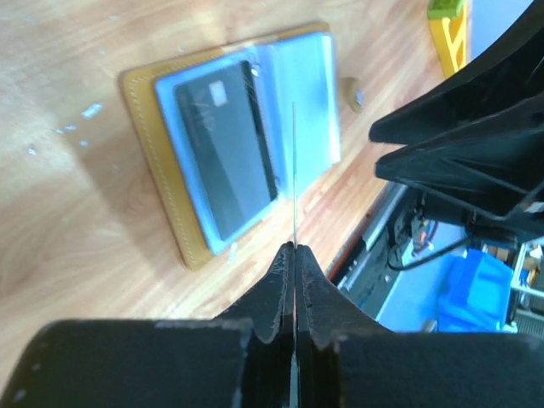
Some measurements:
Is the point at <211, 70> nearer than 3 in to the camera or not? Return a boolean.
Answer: false
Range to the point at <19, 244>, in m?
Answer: approximately 0.141 m
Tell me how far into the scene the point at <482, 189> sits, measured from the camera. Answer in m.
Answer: approximately 0.205 m
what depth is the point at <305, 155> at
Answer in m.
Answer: approximately 0.248 m
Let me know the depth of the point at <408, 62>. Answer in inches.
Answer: approximately 15.2 in
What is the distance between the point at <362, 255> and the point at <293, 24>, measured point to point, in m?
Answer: approximately 0.244 m
